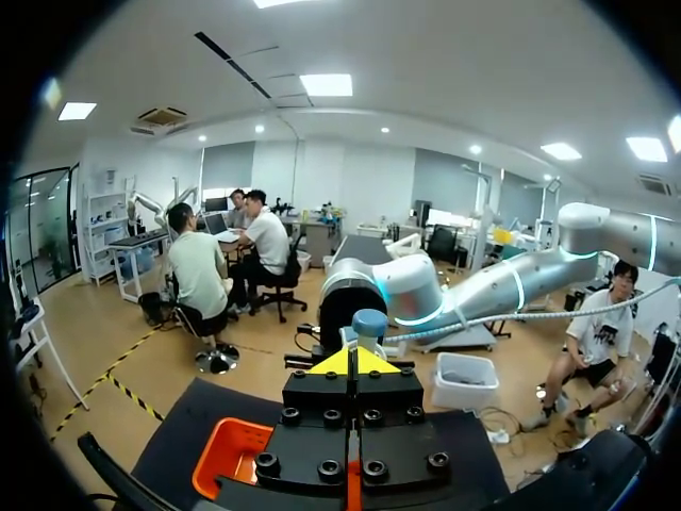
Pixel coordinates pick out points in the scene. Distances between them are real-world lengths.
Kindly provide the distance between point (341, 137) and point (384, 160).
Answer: roughly 107.2 cm
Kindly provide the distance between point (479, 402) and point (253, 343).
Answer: roughly 176.9 cm
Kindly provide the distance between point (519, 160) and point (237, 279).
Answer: roughly 521.9 cm
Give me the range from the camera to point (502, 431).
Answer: roughly 85.6 cm
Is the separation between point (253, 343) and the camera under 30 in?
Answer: no
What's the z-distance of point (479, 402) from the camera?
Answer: roughly 108.1 cm
